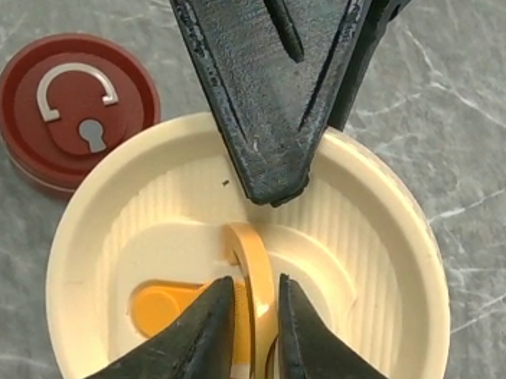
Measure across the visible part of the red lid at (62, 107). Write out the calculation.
Real size: about 11.4 cm
Edge pixels: (11, 151), (128, 52)
Size in the image = sqrt((128 - 11)^2 + (151 - 52)^2) = 153 px
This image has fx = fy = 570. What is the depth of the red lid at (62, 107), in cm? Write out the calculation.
Distance = focal length * real size / size in the image = 570 * 11.4 / 153 = 42.5 cm
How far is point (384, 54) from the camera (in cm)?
60.4
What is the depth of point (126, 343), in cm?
16.9
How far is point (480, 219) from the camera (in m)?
0.59
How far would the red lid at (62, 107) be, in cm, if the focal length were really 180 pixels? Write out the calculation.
Distance = focal length * real size / size in the image = 180 * 11.4 / 153 = 13.4 cm
